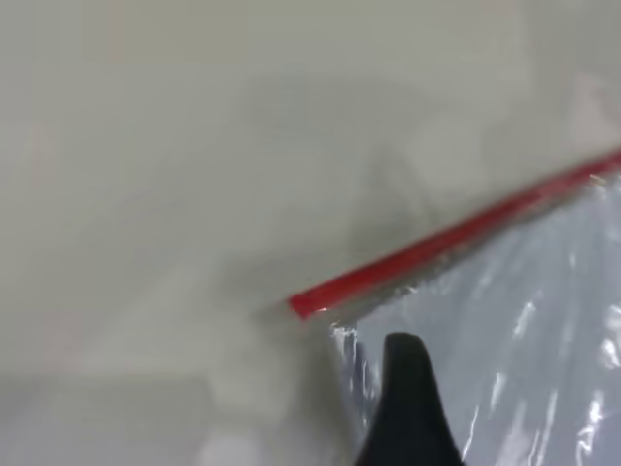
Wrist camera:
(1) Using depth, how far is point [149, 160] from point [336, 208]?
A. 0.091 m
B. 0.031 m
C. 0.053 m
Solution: A
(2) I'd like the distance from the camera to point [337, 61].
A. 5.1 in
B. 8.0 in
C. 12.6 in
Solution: C
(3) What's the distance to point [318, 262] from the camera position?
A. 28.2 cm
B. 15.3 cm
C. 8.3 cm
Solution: A
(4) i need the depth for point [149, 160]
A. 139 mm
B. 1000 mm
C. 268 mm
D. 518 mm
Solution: C
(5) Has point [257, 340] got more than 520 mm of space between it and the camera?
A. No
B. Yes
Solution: A
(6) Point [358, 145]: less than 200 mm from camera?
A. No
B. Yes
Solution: A
